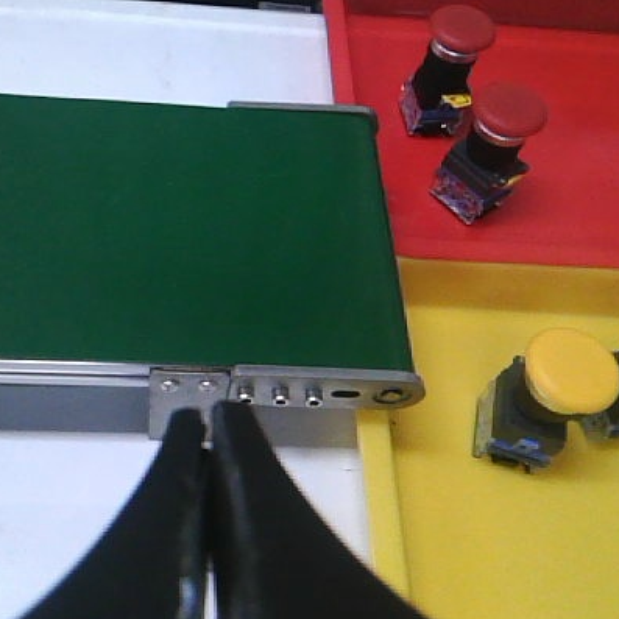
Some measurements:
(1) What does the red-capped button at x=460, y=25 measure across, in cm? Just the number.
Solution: 3.5
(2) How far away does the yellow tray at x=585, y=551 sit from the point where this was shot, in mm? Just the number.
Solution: 344
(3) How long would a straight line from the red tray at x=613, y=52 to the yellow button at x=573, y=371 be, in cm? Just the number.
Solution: 33.5
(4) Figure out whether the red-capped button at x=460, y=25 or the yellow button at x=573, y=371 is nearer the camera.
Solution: yellow button
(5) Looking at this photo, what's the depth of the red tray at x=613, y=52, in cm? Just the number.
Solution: 54.8
